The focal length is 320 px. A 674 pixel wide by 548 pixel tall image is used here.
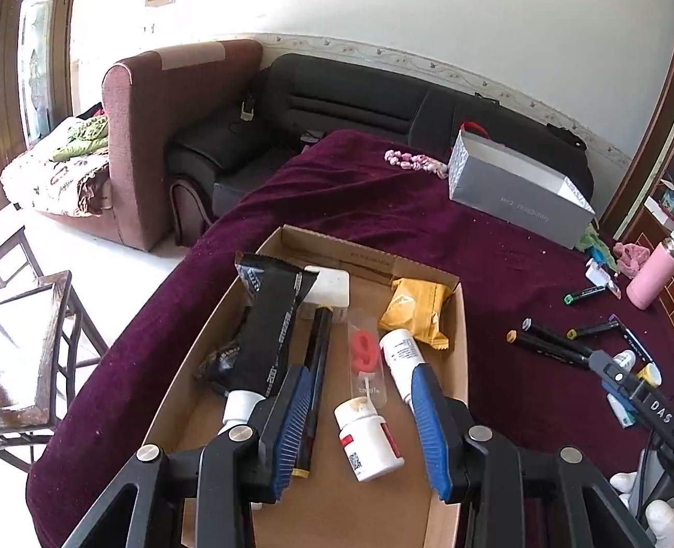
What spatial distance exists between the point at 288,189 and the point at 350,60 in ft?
4.756

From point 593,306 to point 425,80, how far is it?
4.773 feet

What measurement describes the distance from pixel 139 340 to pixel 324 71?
1.544m

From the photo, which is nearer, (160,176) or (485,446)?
(485,446)

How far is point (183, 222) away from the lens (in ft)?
4.350

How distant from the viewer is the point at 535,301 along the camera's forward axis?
1.227 feet

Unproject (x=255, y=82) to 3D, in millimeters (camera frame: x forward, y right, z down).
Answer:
(1420, -446, -1017)

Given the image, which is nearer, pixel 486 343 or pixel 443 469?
pixel 443 469

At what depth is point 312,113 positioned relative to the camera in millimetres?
1405

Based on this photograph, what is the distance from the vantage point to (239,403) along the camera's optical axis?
0.622 ft

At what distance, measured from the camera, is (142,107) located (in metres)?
0.896

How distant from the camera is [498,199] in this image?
505mm

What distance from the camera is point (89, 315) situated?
1.023 m

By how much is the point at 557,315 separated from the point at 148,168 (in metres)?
1.401

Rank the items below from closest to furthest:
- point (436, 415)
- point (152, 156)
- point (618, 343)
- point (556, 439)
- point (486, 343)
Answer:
point (436, 415)
point (556, 439)
point (486, 343)
point (618, 343)
point (152, 156)

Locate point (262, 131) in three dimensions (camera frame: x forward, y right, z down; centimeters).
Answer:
(136.6, -35.9, -67.6)

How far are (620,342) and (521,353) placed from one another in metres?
0.247

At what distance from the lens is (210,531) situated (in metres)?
0.043

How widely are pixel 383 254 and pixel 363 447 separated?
0.196m

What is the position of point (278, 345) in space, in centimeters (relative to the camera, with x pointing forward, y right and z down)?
(22.7, -4.3, 5.2)

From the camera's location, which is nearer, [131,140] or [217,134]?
[131,140]

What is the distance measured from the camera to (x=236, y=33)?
1441 millimetres

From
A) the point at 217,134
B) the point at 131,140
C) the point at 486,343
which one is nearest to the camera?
the point at 486,343
